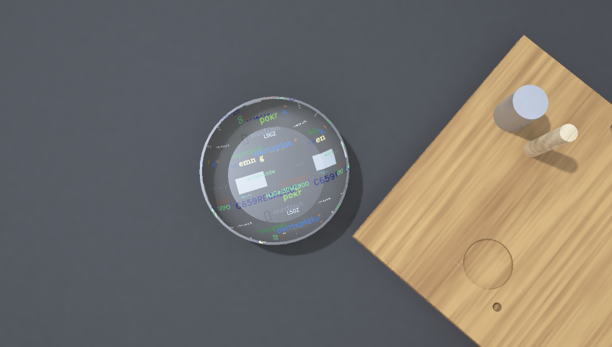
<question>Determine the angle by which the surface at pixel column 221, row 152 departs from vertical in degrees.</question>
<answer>47 degrees</answer>
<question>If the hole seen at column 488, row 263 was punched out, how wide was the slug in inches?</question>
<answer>1.2 inches</answer>
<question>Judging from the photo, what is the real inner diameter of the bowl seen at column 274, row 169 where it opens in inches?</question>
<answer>3.5 inches</answer>
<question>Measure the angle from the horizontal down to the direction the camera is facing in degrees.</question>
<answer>82 degrees</answer>
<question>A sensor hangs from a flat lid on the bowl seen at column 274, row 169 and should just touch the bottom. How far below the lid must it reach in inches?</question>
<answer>0.8 inches</answer>
